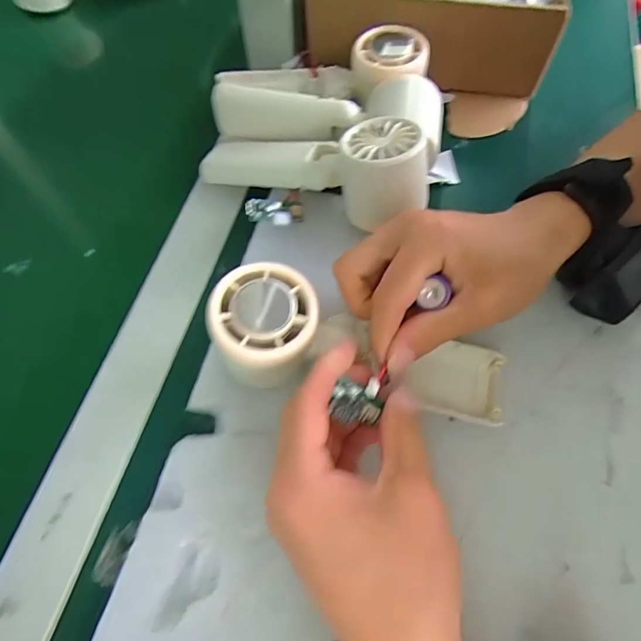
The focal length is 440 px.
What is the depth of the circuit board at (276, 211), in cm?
29.8
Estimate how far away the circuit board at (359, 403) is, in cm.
21.5
